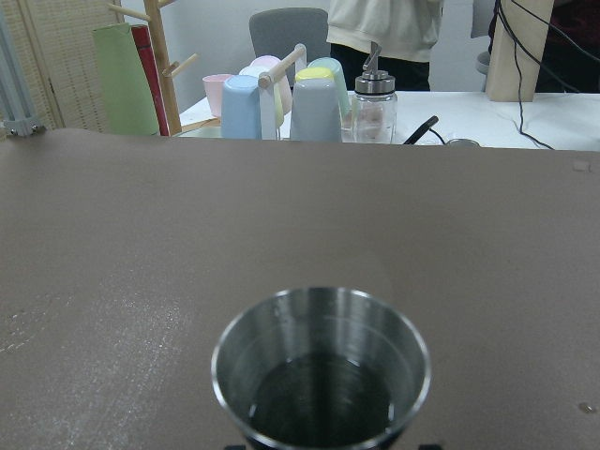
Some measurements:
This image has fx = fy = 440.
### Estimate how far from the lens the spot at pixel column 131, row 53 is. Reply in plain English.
About 23.5 inches from the camera.

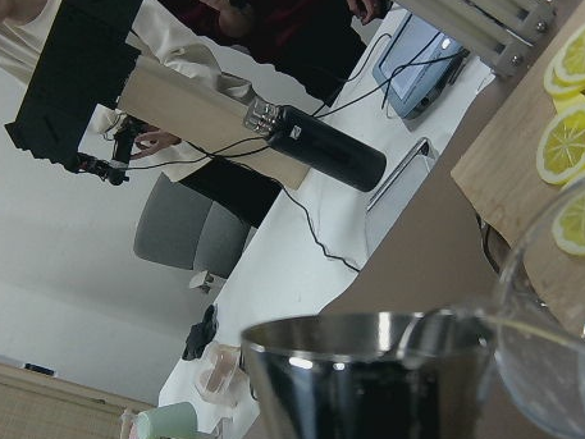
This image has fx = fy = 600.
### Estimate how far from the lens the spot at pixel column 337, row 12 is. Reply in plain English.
About 61.3 inches from the camera.

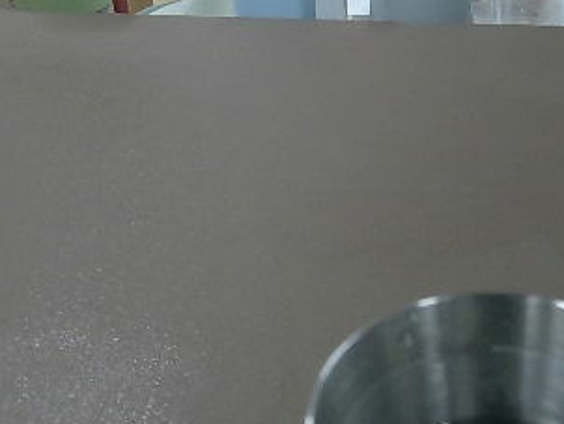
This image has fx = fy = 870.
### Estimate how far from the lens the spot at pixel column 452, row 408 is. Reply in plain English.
About 5.0 inches from the camera.

